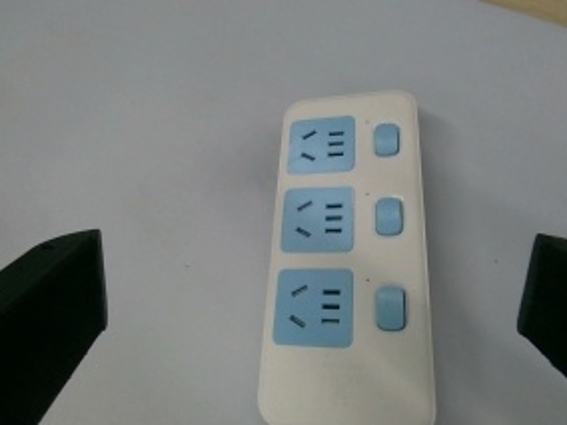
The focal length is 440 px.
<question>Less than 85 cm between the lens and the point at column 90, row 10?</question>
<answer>Yes.</answer>
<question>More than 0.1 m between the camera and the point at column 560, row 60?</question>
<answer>Yes.</answer>
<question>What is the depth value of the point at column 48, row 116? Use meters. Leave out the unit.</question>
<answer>0.338</answer>
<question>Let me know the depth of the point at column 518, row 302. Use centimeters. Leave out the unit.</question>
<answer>19.8</answer>
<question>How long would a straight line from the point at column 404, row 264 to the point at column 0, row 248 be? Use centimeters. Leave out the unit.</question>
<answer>26.7</answer>
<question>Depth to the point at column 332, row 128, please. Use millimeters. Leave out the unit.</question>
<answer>228</answer>
